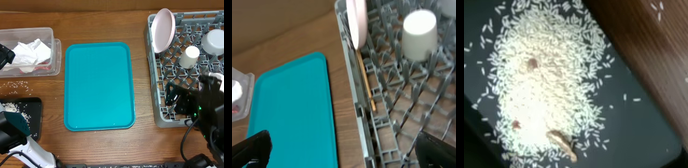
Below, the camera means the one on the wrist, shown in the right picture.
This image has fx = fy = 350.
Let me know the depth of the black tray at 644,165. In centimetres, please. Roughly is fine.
~33 centimetres.
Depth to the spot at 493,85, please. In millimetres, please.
~359 millimetres.
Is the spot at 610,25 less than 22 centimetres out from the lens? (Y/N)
N.
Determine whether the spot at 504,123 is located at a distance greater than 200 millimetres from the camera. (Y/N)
Y.
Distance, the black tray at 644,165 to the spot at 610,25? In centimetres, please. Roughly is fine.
~14 centimetres.
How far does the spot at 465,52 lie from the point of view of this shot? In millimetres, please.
~360 millimetres.
